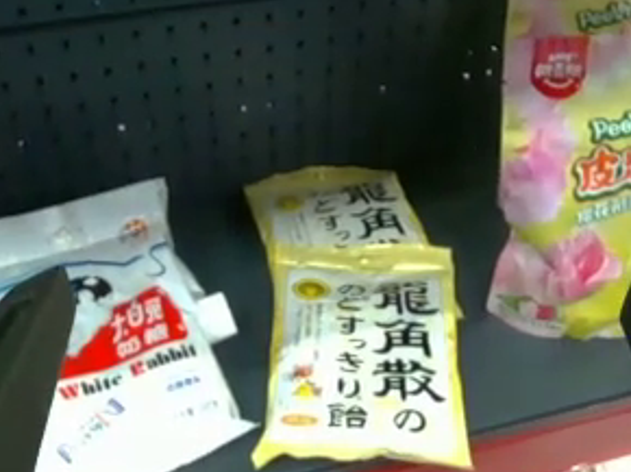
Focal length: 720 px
### Measured side to side, is the yellow bag @ column 366, row 401 larger than 5 cm? Yes or no?
Yes.

### depth from camera for the yellow bag @ column 366, row 401
44.8 cm.

